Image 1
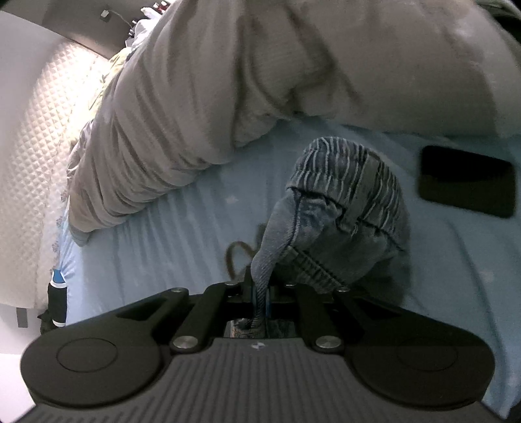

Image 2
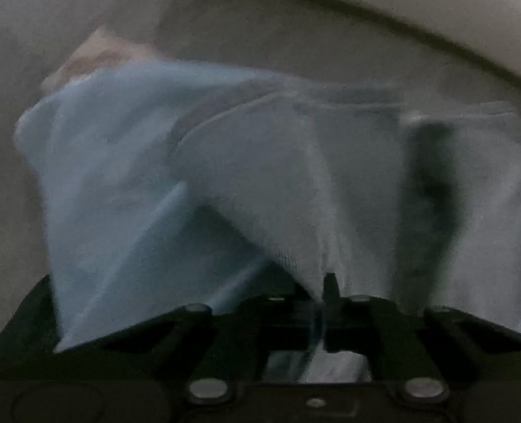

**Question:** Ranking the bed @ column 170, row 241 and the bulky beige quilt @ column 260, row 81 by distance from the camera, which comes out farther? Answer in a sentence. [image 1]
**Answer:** Comparing the bulky beige quilt @ column 260, row 81 and the bed @ column 170, row 241, the more distant object is the bed.

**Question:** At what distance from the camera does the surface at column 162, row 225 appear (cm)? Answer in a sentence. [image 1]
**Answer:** The camera is separated from the surface at column 162, row 225 by 49 centimeters.

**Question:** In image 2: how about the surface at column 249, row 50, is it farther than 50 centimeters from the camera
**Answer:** yep

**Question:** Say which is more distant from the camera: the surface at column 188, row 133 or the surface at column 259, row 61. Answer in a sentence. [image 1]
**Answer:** As for the surface at column 188, row 133 and the surface at column 259, row 61, the farther away is the surface at column 188, row 133.

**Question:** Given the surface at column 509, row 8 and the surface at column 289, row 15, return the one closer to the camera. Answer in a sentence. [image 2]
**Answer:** Of the surface at column 289, row 15 and the surface at column 509, row 8, the one nearer the lens is the surface at column 509, row 8.

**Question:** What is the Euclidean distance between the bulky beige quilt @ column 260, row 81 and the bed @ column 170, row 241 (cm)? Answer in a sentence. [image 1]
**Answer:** The distance of the bulky beige quilt @ column 260, row 81 from the bed @ column 170, row 241 is about 36 centimeters.

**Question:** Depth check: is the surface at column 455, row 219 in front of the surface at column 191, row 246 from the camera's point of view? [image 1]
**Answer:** yep

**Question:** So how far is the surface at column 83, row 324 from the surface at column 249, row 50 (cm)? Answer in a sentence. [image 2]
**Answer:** As the crow flies, the surface at column 83, row 324 to the surface at column 249, row 50 is 71 centimeters.

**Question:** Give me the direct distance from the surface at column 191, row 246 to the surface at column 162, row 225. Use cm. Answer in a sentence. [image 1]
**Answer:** The Euclidean distance from the surface at column 191, row 246 to the surface at column 162, row 225 measures 11 centimeters.

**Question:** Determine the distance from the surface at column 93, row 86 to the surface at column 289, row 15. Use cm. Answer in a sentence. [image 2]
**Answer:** As the crow flies, the surface at column 93, row 86 to the surface at column 289, row 15 is 69 centimeters.

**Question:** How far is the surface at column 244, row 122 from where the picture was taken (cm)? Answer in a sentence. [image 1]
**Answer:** The range from the camera to the surface at column 244, row 122 is 28 centimeters.

